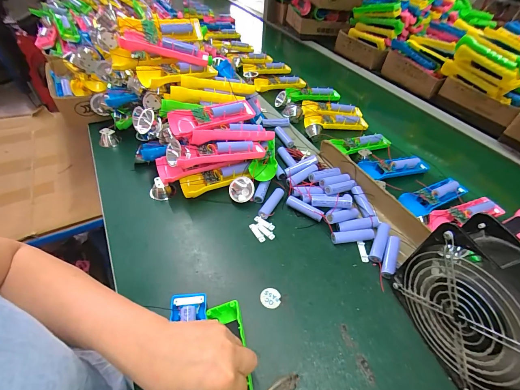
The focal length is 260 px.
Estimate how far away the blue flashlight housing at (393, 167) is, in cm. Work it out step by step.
Endpoints: (362, 170), (428, 165)
True span ≈ 13.3 cm
Span in pixels = √((428 − 362)² + (170 − 165)²) = 66 px
Distance from the camera = focal length × true span / span in pixels = 260 × 13.3 / 66 = 52.4 cm
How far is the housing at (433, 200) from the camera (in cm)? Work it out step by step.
Endpoints: (405, 207), (465, 187)
True span ≈ 11.7 cm
Span in pixels = √((465 − 405)² + (207 − 187)²) = 63 px
Distance from the camera = focal length × true span / span in pixels = 260 × 11.7 / 63 = 48.3 cm
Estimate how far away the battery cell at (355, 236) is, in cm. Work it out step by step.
Endpoints: (331, 238), (374, 234)
True span ≈ 7.0 cm
Span in pixels = √((374 − 331)² + (238 − 234)²) = 43 px
Distance from the camera = focal length × true span / span in pixels = 260 × 7.0 / 43 = 42.3 cm
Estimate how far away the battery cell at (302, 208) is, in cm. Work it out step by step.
Endpoints: (286, 199), (323, 217)
True span ≈ 6.9 cm
Span in pixels = √((323 − 286)² + (217 − 199)²) = 41 px
Distance from the camera = focal length × true span / span in pixels = 260 × 6.9 / 41 = 43.8 cm
